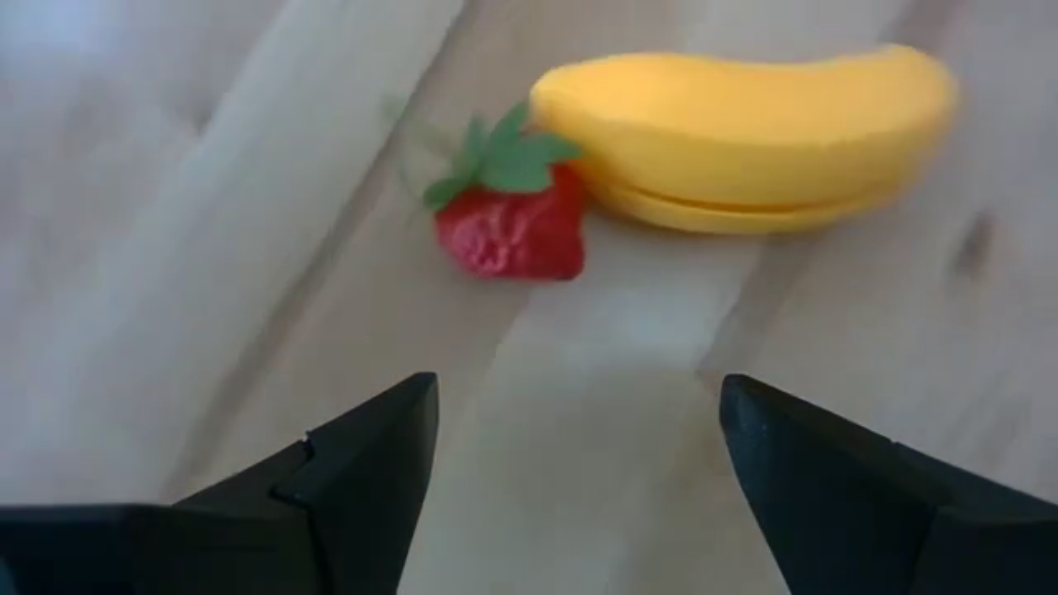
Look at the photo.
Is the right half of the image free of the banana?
No
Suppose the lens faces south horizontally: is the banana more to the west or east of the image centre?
West
